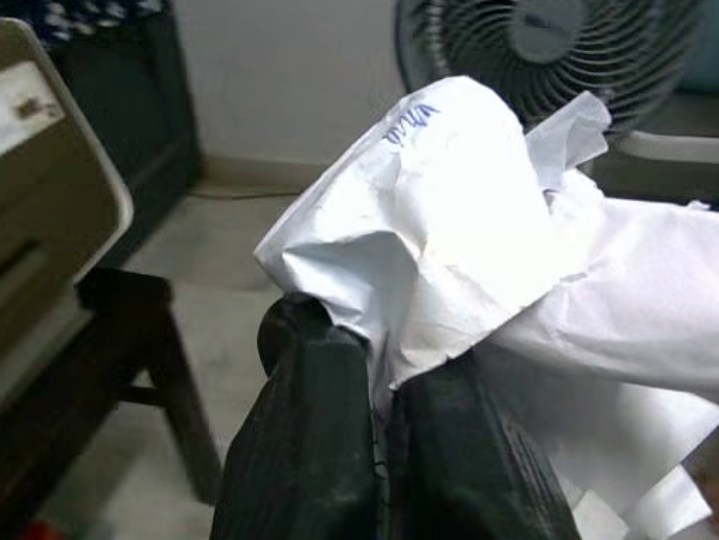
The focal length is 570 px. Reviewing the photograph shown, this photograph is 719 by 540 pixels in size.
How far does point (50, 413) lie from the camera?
0.485 meters

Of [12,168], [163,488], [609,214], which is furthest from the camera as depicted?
[163,488]

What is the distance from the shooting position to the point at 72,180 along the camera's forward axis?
1.582 feet

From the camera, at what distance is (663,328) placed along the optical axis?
0.243 feet

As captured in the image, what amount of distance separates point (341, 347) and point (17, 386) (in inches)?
20.04

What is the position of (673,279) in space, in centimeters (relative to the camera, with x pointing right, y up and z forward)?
(4.1, -0.1, 7.7)

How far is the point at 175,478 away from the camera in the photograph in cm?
89.7

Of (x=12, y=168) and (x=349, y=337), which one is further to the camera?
(x=12, y=168)

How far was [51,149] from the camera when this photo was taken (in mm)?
464

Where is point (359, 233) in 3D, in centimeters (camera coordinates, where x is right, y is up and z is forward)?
(0.0, 0.5, 7.9)

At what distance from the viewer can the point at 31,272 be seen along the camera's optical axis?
432 mm

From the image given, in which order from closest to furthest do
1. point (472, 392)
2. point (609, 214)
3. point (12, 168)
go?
1. point (472, 392)
2. point (609, 214)
3. point (12, 168)

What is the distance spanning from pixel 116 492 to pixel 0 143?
65.4 centimetres

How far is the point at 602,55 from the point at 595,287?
49.4cm

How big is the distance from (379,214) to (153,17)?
129.7cm

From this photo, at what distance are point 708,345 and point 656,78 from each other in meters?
0.510

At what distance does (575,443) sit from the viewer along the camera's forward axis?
0.342 ft

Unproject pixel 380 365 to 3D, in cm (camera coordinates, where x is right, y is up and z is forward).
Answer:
(0.3, -1.3, 7.5)

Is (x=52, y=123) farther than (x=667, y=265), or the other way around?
(x=52, y=123)

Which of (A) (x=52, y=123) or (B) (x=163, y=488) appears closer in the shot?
(A) (x=52, y=123)

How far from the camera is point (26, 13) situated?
3.048 feet

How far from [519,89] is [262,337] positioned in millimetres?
499

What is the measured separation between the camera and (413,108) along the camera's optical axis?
0.309 feet
